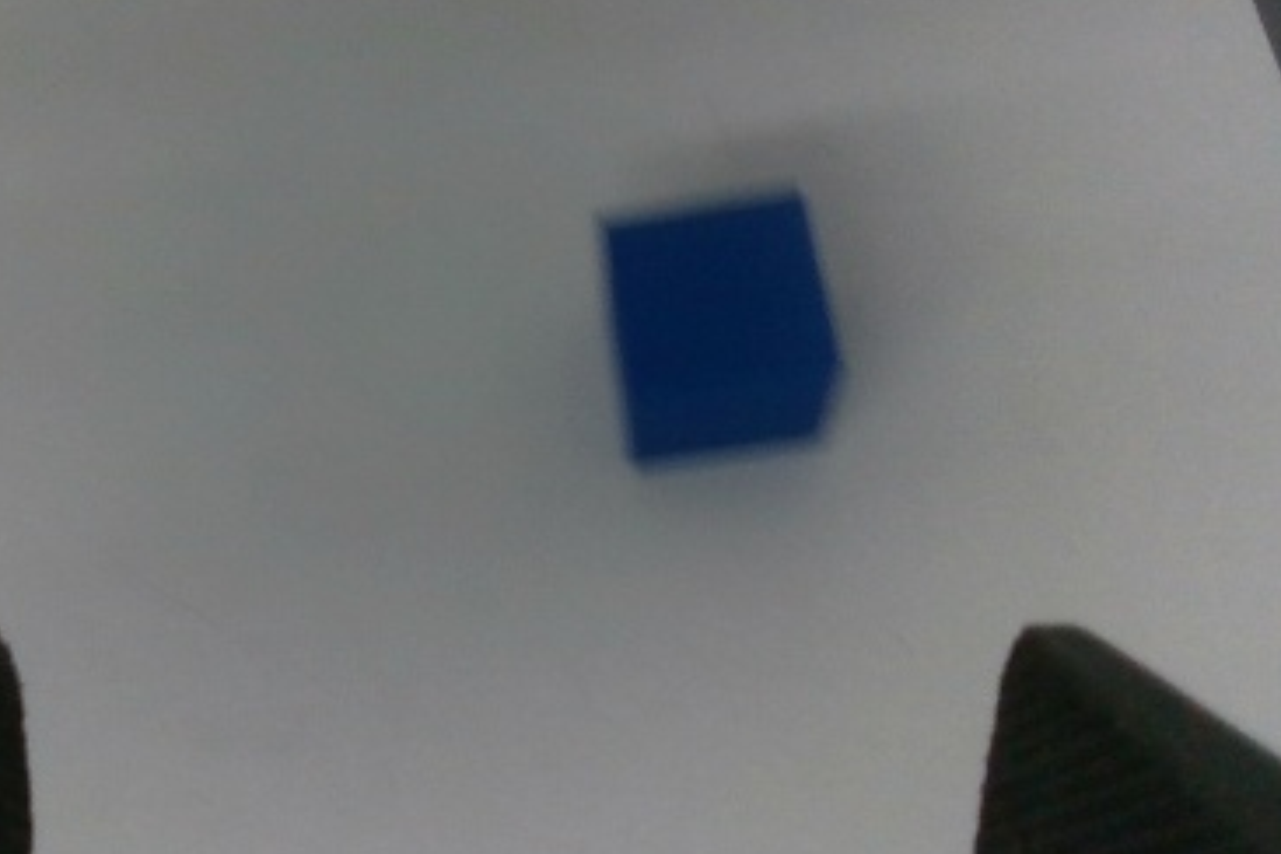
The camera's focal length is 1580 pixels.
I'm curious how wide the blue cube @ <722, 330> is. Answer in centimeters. roughly 4.7 cm
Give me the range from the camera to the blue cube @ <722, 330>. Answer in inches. Estimated at 14.0 in.
